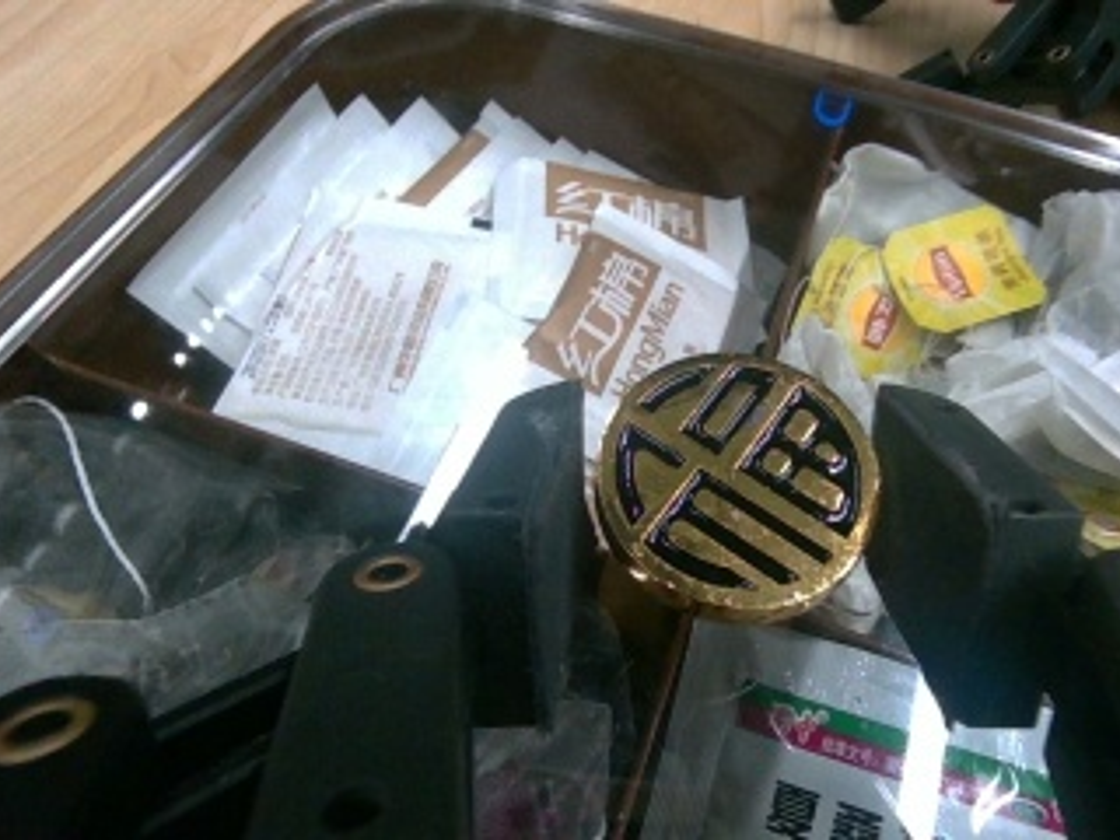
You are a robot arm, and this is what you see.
How much is the width of the round gold medallion? Report lengths in centimetres. Tell me briefly.
Answer:
About 3.2cm.
